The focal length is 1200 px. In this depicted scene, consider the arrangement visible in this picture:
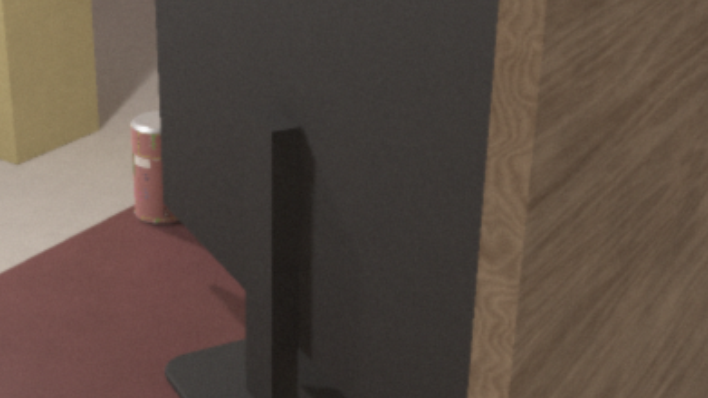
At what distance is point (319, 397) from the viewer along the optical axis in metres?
1.08

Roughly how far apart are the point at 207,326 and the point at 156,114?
1.024 ft

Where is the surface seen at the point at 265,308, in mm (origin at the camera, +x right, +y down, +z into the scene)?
(-75, 92, 1013)

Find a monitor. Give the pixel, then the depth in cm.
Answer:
[323,176], 92.9 cm

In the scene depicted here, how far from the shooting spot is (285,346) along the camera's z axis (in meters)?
1.02

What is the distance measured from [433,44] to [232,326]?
537mm

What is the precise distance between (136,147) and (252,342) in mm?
409

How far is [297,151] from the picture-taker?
953 millimetres

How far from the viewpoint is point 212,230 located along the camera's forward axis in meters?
1.17

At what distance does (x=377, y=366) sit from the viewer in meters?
0.90

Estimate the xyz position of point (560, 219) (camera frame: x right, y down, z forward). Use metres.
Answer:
(0.093, 0.009, 0.538)

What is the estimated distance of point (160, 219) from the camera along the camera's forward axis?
4.618ft

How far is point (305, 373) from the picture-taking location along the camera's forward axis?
1115 millimetres

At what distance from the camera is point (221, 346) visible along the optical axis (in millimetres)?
1155
